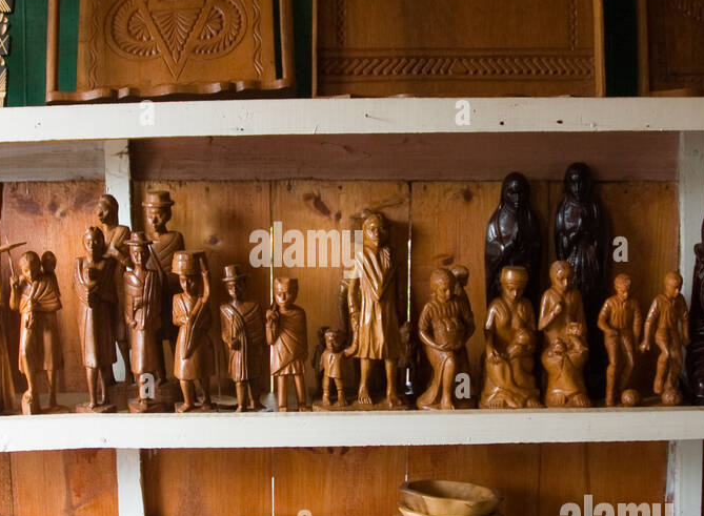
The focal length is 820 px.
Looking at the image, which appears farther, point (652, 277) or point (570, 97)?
point (652, 277)

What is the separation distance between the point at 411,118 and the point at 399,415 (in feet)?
1.64

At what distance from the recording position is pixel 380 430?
1393mm

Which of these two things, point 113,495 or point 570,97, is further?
point 113,495

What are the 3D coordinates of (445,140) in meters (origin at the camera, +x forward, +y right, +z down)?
(1.56, 0.17, -0.22)

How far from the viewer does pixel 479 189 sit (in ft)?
5.54

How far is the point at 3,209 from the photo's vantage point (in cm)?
165

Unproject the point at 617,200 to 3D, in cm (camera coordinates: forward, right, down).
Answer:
(169, 53, -11)

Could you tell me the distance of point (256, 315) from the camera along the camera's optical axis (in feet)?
4.97

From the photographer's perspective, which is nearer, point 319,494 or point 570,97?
point 570,97

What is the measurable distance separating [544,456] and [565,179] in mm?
570

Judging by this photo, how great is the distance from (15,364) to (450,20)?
1.05 metres

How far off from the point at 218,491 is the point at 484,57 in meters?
1.01

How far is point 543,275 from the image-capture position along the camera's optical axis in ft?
5.37

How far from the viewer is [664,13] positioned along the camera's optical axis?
1.59 metres

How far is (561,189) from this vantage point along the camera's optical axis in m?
1.68

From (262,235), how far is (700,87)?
867 millimetres

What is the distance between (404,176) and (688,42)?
0.57 m

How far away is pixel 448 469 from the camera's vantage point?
171 centimetres

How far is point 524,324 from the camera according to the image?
4.94 feet

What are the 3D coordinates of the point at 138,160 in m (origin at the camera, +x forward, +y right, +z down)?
(1.59, -0.42, -0.19)
